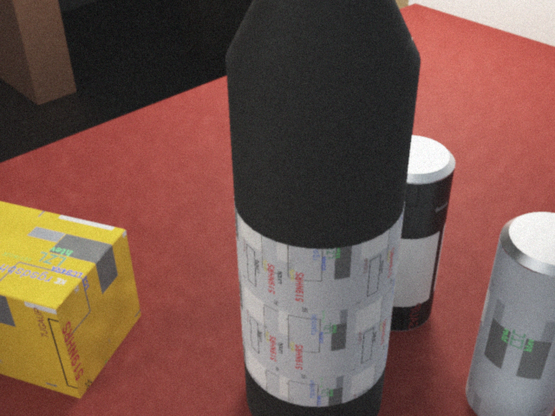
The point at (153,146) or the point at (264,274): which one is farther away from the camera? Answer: The point at (153,146)
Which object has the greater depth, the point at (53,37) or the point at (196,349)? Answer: The point at (53,37)
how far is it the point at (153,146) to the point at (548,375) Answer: 450 millimetres
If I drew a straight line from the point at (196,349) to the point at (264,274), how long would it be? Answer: 158 millimetres
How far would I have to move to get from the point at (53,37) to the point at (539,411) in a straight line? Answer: 1964 millimetres
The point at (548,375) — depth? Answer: 385 millimetres
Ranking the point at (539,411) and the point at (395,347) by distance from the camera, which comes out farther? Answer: The point at (395,347)
